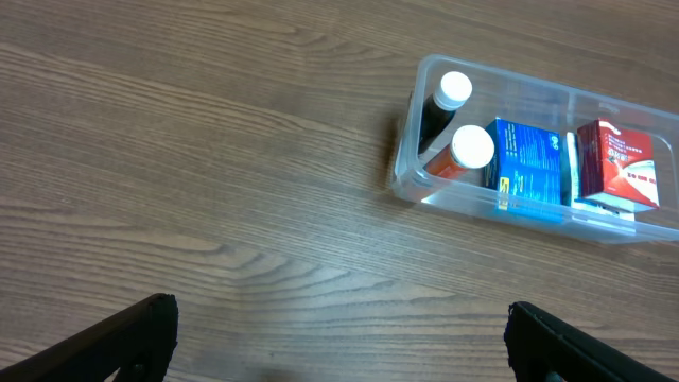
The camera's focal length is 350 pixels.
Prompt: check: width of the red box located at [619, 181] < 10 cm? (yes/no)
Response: yes

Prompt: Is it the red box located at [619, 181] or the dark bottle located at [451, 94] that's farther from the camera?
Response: The red box.

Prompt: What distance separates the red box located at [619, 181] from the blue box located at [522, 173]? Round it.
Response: Best guess: 9 cm.

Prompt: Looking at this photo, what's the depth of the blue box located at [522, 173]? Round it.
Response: It's roughly 38 cm from the lens.

